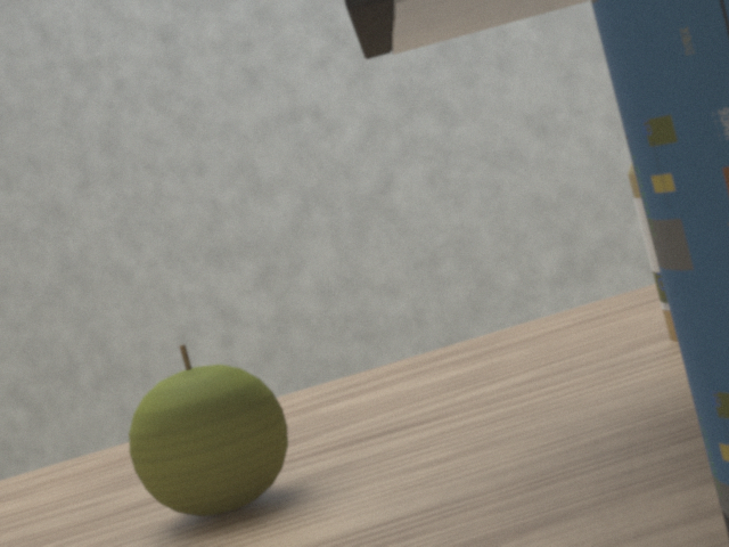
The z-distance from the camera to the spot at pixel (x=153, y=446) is 0.625 meters.
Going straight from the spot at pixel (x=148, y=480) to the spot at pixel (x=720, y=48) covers 0.393 meters.
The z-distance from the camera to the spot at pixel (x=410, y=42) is 0.629 meters.
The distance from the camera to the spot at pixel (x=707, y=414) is 0.315 meters.
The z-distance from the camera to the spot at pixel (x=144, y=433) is 0.629 meters.
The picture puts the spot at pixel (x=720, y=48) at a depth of 0.286 meters.
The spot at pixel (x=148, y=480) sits 0.632 meters from the camera.
